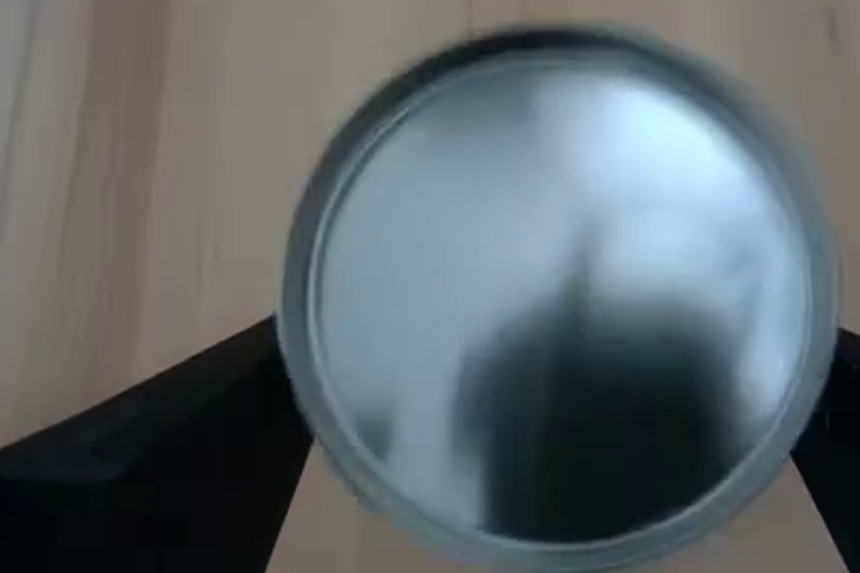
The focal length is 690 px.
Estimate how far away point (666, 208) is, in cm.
8.7
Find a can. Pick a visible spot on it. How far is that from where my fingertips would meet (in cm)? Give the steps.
Where the fingertips would meet: at (560, 344), depth ≈ 11.0 cm
Can: at (561, 316), depth ≈ 8.6 cm
Ahead = object depth − fingertip depth = 8.6 − 11.0 = -2.4 cm
Right of the fingertips ≈ -0.2 cm
Down from the fingertips ≈ -0.8 cm
Distance = √(ahead² + right² + down²) = √((-2.4)² + (-0.2)² + (-0.8)²) = 2.5 cm
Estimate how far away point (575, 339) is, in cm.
8.5
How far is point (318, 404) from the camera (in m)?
0.085
